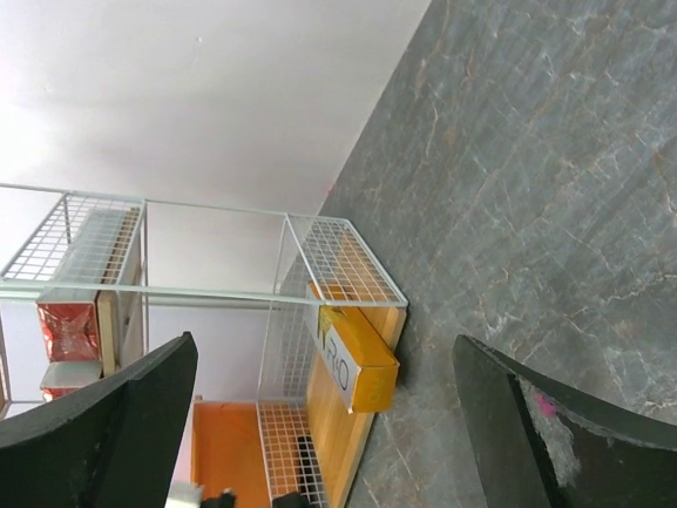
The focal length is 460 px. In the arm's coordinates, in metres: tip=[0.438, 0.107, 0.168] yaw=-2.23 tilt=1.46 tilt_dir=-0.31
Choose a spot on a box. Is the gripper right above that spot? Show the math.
Box: pixel (360, 363)
Going straight down, the gripper lands at: (661, 366)
Offset right in the image ≈ -0.217 m
Offset up in the image ≈ 0.035 m
Image right, in the arm's axes = (cos(yaw), sin(yaw)) = (cos(-2.23), sin(-2.23)) = (-0.612, -0.790)
Image up, in the arm's axes = (-sin(yaw), cos(yaw)) = (0.790, -0.612)
Move = offset right × image right + offset up × image up = -0.217 × (-0.612, -0.790) + 0.035 × (0.790, -0.612) = (0.160, 0.150) m
Target = tip + move = (0.438, 0.107) + (0.160, 0.150) = (0.598, 0.257) m
Distance to move = √(0.160² + 0.150²) = 0.219 m
Lined up (within 0.02 m)? 0.219 ≥ 0.02, so no
